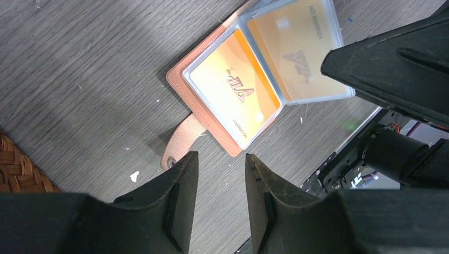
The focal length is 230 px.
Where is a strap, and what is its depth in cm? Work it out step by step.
Position in the image: (190, 129)
Opposite edges: (160, 165), (198, 120)
Apparent size = sqrt((198 - 160)^2 + (165 - 120)^2) = 59 px
Actual size ≈ 4.9 cm
Distance = focal length * actual size / apparent size = 230 * 4.9 / 59 = 19.1 cm
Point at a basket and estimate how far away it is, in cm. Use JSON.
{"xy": [22, 178], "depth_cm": 13.3}
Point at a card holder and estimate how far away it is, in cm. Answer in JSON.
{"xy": [248, 73], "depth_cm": 18.8}
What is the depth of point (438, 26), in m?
0.10
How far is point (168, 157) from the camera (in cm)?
18.4
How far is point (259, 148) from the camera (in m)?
0.25
